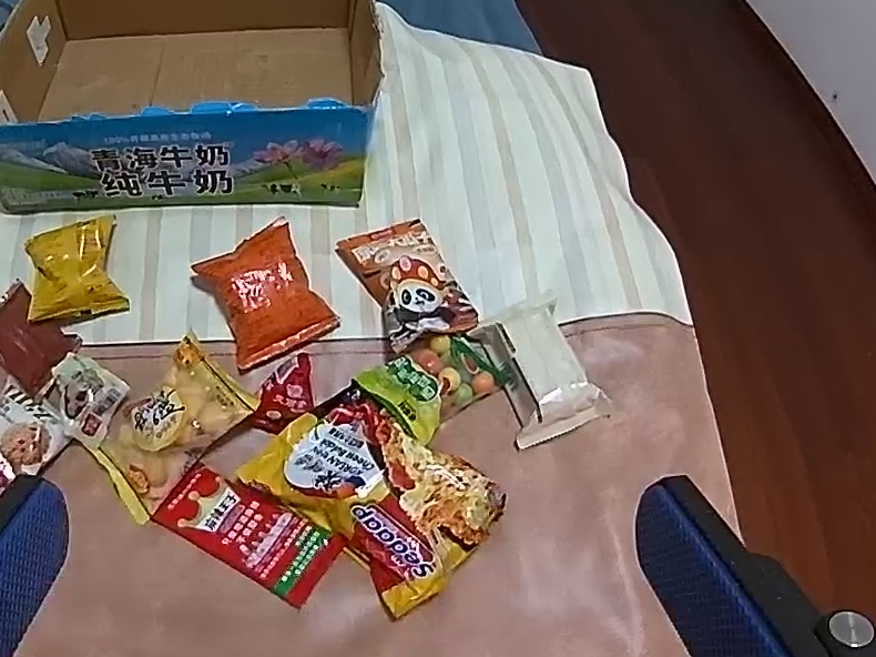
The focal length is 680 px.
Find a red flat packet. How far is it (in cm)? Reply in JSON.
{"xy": [263, 529], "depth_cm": 47.1}
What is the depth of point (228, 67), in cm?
70.5
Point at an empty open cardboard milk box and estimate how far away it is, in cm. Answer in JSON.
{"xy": [179, 169], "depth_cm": 56.8}
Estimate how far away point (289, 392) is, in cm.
51.4
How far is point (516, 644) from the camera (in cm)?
40.7
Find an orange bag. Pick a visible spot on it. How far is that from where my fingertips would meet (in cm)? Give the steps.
Where the fingertips would meet: pixel (367, 468), depth ≈ 12.9 cm
Orange bag: pixel (263, 307), depth ≈ 54.9 cm
Forward = object depth − fingertip depth = 54.9 − 12.9 = 42.0 cm
Right of the fingertips ≈ -8.1 cm
Down from the fingertips ≈ -1.4 cm
Distance = √(forward² + right² + down²) = √(42.0² + (-8.1)² + (-1.4)²) = 42.8 cm
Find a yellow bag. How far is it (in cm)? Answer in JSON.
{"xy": [73, 268], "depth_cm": 55.8}
